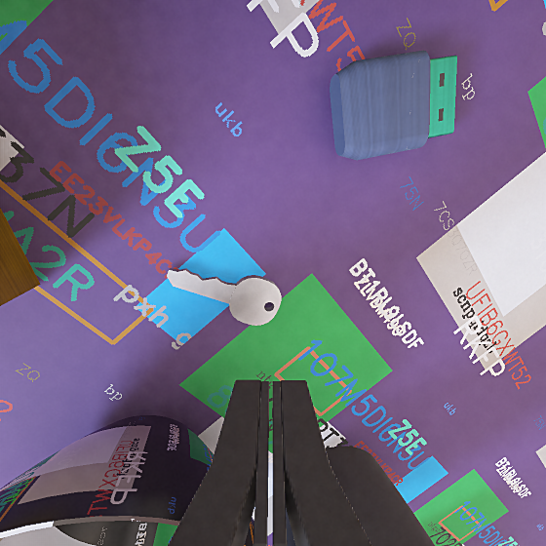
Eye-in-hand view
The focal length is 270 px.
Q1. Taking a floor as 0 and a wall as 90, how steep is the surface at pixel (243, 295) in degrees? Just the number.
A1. 0

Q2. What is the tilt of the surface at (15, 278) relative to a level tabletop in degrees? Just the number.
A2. 90

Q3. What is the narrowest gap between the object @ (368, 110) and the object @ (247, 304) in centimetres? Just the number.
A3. 5.0

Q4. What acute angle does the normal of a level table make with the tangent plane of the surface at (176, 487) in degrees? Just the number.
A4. 17

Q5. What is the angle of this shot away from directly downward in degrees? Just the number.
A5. 21

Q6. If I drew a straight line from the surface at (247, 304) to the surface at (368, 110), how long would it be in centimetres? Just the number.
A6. 7.6

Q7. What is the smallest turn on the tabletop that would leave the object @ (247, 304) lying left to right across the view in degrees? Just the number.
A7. 24

